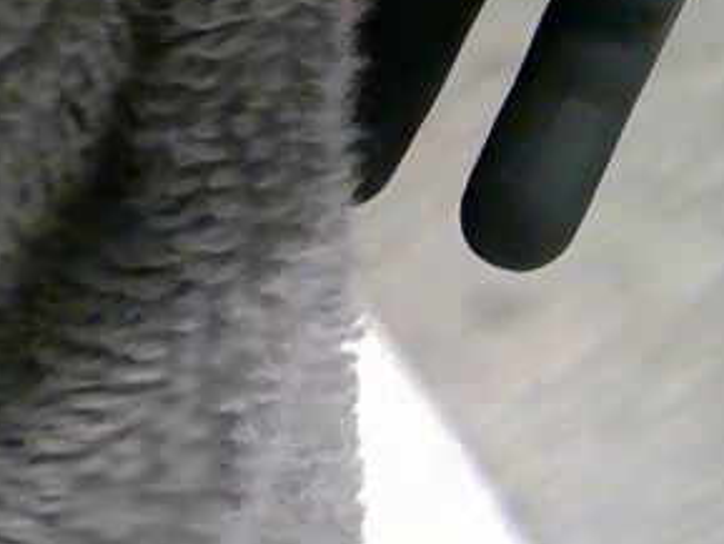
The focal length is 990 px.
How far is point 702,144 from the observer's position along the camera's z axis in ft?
1.77

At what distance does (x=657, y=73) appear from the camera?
54.4 centimetres

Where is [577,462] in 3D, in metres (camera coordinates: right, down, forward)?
(0.117, 0.105, 0.573)

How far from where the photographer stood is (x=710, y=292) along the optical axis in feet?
1.79

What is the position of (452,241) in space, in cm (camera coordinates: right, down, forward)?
(5.0, -1.8, 58.3)

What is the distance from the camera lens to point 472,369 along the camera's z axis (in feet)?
1.92

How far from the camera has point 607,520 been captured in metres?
0.57

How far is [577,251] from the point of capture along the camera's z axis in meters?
0.56

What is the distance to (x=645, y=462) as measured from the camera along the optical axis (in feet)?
1.85

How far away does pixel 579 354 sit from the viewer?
567 millimetres

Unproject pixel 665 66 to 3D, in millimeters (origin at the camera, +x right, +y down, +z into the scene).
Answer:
(157, -109, 543)

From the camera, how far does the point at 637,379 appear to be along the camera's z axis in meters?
0.56
